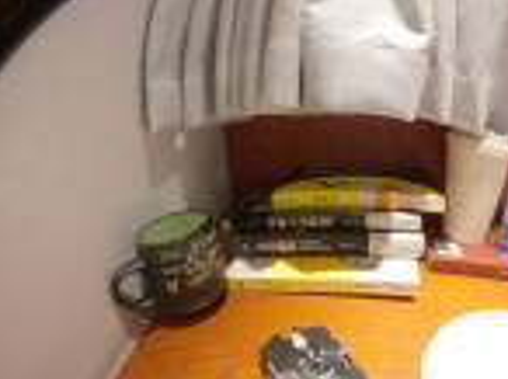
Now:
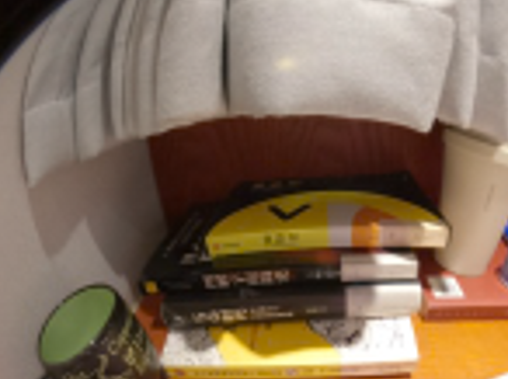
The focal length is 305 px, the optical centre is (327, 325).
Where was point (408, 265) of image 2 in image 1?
[414, 220]
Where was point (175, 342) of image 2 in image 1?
[239, 264]
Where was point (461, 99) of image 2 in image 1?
[441, 105]
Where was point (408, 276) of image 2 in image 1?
[414, 228]
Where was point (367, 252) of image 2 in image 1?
[385, 211]
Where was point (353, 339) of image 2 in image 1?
[372, 267]
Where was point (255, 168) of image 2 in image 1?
[308, 158]
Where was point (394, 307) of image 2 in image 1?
[403, 249]
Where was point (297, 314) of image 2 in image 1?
[333, 249]
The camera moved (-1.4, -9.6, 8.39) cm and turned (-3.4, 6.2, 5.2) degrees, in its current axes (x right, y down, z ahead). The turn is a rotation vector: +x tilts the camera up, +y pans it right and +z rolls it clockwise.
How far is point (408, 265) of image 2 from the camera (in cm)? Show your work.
In image 1: (414, 220)
Lens distortion: too large to triangulate
Depth by eye ~ 23.4 cm
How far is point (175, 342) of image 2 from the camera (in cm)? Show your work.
In image 1: (239, 264)
Lens distortion: too large to triangulate
Depth by eye ~ 24.6 cm
